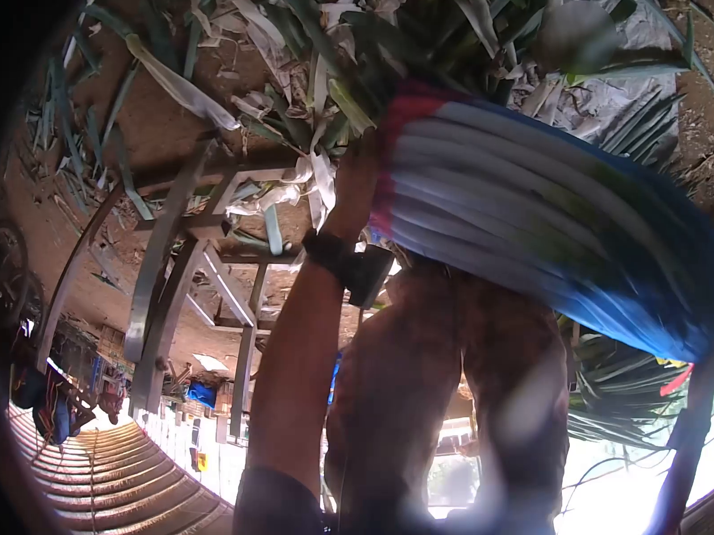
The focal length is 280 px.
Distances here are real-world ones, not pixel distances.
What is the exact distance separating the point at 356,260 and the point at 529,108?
1.261 ft

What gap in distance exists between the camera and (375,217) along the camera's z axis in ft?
1.367

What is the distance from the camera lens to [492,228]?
0.315 m

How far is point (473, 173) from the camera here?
0.293 metres

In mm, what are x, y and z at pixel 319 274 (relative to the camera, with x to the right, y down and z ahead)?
(-39, 8, 287)

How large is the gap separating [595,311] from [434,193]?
279 mm

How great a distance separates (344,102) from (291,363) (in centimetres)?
36.1

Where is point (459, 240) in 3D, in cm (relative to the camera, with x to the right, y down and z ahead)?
(13.9, -3.7, 35.4)

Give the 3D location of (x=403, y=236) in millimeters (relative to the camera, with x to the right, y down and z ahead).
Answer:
(68, -46, 401)

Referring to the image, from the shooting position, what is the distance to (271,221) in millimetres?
599

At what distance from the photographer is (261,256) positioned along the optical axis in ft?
2.239

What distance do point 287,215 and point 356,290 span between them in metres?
0.367

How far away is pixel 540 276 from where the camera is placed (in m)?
0.304

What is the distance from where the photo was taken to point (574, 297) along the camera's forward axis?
11.04 inches

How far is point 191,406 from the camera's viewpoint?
3.415 metres

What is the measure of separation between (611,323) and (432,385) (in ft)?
0.910

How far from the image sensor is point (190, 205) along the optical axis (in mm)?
518
